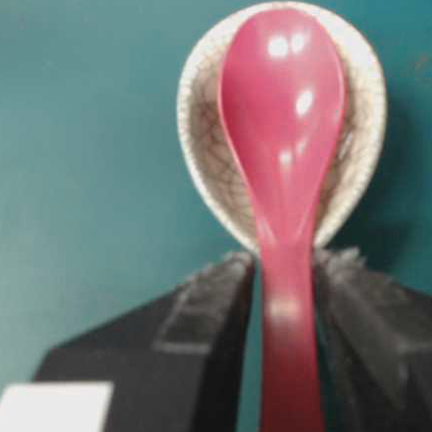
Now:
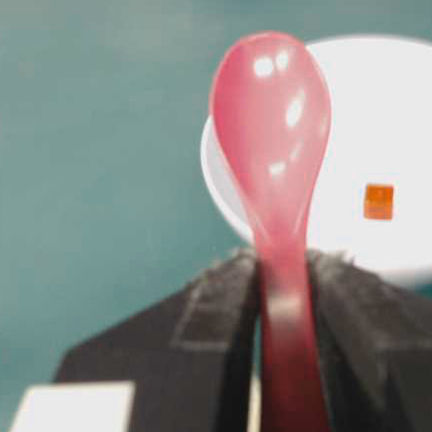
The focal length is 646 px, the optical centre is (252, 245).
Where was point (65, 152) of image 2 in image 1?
out of view
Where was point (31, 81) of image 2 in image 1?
out of view
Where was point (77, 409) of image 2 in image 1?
on the gripper
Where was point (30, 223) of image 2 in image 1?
out of view
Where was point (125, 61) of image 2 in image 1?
out of view
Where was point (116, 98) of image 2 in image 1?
out of view
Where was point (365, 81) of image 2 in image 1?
out of view
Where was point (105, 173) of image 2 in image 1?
out of view
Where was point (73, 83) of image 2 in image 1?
out of view
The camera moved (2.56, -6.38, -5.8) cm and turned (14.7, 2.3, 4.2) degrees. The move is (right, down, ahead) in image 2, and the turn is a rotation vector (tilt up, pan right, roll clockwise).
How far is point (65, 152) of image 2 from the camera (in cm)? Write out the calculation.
Match in image 1: out of view, so can't triangulate
Depth ≈ 39.7 cm
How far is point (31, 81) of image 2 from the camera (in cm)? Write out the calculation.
Match in image 1: out of view, so can't triangulate
Depth ≈ 44.4 cm
